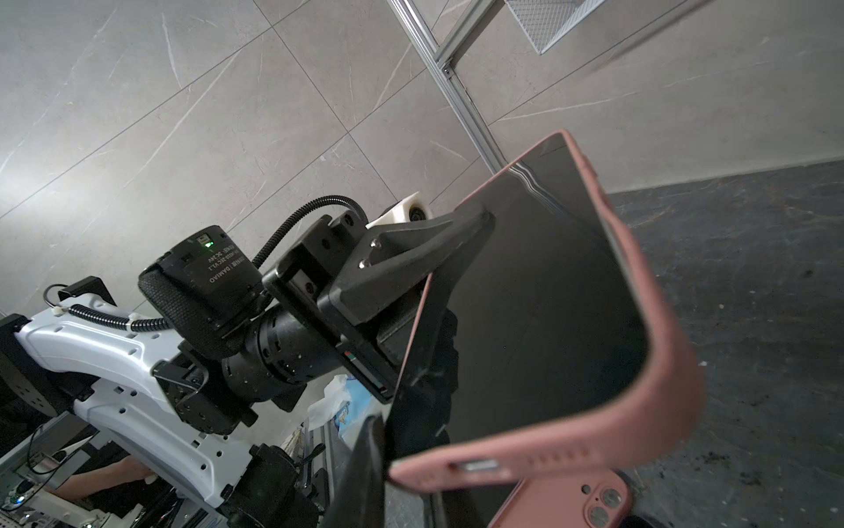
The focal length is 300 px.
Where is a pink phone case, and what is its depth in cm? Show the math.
Pixel: (549, 501)
Edges: (507, 498), (631, 498)
Span in the image = 631 - 507 = 124 px
Actual span ≈ 10.5 cm
Distance from the camera = focal length · actual span / span in the image = 300 · 10.5 / 124 = 25.4 cm
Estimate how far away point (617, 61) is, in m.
0.454
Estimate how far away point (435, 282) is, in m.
0.129
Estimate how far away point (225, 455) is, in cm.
37.5
